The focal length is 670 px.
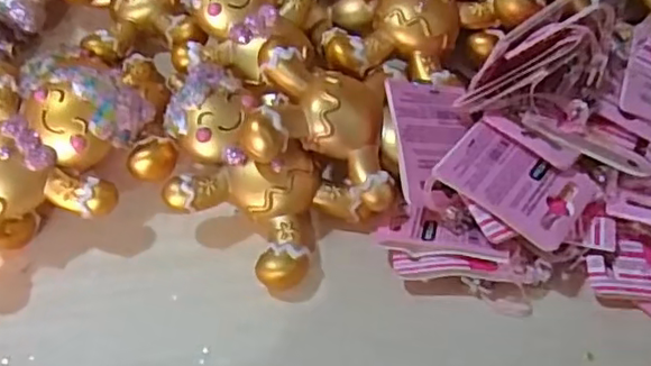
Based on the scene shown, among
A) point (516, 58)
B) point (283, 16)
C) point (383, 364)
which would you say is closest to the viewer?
point (383, 364)

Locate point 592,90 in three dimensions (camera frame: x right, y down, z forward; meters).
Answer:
(0.126, -0.044, 0.318)

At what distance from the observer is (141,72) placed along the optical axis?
15.50 inches

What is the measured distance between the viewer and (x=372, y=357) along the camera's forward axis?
0.294 m

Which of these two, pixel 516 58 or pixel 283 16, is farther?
pixel 283 16

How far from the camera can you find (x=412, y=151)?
0.307 m

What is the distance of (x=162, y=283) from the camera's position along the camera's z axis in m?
0.325

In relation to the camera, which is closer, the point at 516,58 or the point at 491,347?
the point at 491,347

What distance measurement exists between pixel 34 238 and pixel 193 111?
0.106 metres

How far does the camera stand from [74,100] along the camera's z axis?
31.8cm

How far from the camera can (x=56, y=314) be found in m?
0.319

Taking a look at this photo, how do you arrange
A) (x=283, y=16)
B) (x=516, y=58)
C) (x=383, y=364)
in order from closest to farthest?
1. (x=383, y=364)
2. (x=516, y=58)
3. (x=283, y=16)

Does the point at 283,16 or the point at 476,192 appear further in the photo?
the point at 283,16

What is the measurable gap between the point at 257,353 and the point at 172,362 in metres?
0.038

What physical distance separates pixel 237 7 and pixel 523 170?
174 millimetres

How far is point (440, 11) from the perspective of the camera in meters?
0.360

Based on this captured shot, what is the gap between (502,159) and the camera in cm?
30.8

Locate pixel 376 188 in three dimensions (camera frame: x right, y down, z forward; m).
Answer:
(0.023, 0.002, 0.308)

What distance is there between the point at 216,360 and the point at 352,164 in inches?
4.26

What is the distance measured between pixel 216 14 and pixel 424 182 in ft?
0.496

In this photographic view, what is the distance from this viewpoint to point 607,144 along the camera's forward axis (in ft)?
1.001

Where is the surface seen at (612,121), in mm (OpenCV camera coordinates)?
(133, -28, 313)

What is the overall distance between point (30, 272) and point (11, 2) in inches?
7.31
